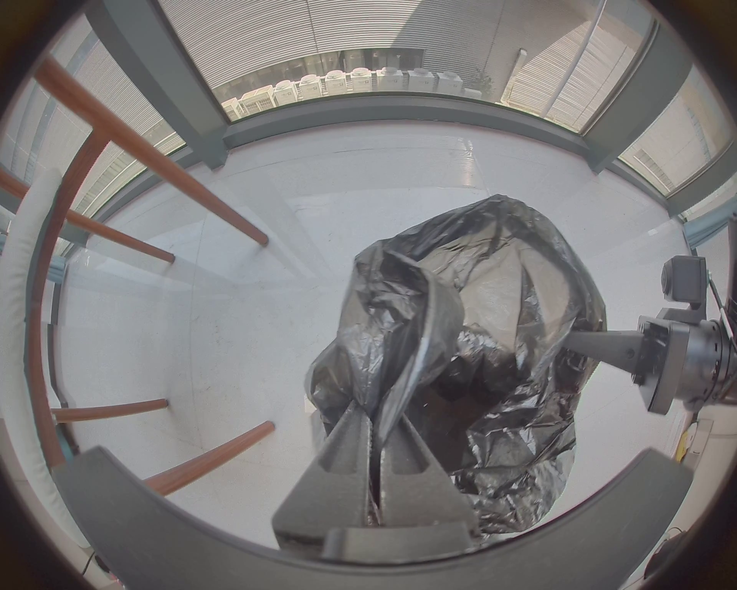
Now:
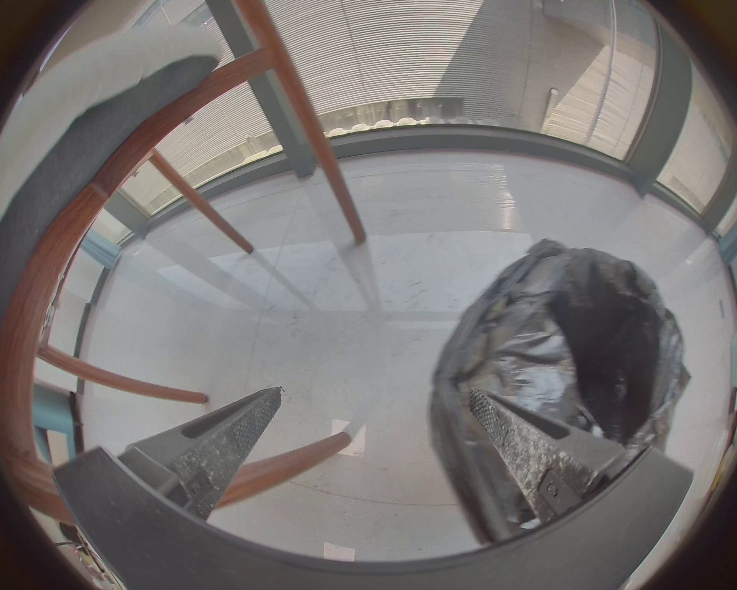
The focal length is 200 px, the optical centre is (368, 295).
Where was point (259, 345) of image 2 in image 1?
[194, 353]
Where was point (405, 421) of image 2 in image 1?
[312, 409]
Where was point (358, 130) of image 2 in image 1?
[270, 106]
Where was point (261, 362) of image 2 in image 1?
[198, 368]
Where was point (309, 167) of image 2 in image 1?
[220, 157]
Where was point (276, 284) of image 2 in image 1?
[197, 294]
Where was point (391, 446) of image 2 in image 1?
[305, 429]
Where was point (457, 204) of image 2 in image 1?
[365, 190]
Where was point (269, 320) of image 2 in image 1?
[197, 330]
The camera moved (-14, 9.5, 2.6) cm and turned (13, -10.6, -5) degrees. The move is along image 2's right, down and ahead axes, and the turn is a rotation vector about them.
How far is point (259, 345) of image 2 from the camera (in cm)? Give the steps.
Match in image 1: (194, 353)
Lens distortion: too large to triangulate
Depth by eye ≈ 41.5 cm
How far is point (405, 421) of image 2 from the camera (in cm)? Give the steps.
Match in image 1: (312, 409)
Lens distortion: too large to triangulate
Depth by eye ≈ 31.1 cm
